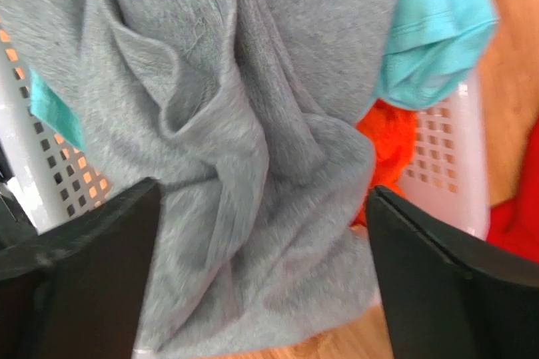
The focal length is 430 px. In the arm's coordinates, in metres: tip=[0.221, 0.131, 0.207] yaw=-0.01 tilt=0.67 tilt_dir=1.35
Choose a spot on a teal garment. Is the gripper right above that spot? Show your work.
Teal garment: pixel (444, 22)
Going straight down, the gripper lands at: (256, 177)
Error right in the picture ≈ 0.104 m
Error up in the picture ≈ 0.060 m
Picture right, in the arm's axes = (cos(yaw), sin(yaw)) = (cos(-0.01), sin(-0.01)) = (1.000, -0.010)
Picture up, in the arm's axes = (-sin(yaw), cos(yaw)) = (0.010, 1.000)
Move = error right × picture right + error up × picture up = 0.104 × (1.000, -0.010) + 0.060 × (0.010, 1.000) = (0.105, 0.059) m
Target = tip + move = (0.221, 0.131) + (0.105, 0.059) = (0.326, 0.190) m
Length of the move = √(0.105² + 0.059²) = 0.120 m
Lined up (within 0.02 m)? 0.120 ≥ 0.02, so no
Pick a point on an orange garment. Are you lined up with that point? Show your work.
Orange garment: pixel (387, 124)
Going straight down, the gripper lands at: (256, 177)
Error right in the picture ≈ 0.110 m
Error up in the picture ≈ -0.005 m, ignoring height (the point only appears above the landing spot because of the viewpoint)
Picture right, in the arm's axes = (cos(yaw), sin(yaw)) = (cos(-0.01), sin(-0.01)) = (1.000, -0.010)
Picture up, in the arm's axes = (-sin(yaw), cos(yaw)) = (0.010, 1.000)
Move = error right × picture right + error up × picture up = 0.110 × (1.000, -0.010) + (-0.005) × (0.010, 1.000) = (0.110, -0.006) m
Target = tip + move = (0.221, 0.131) + (0.110, -0.006) = (0.331, 0.125) m
Length of the move = √(0.110² + (-0.006)²) = 0.110 m
Lined up (within 0.02 m)? 0.110 ≥ 0.02, so no
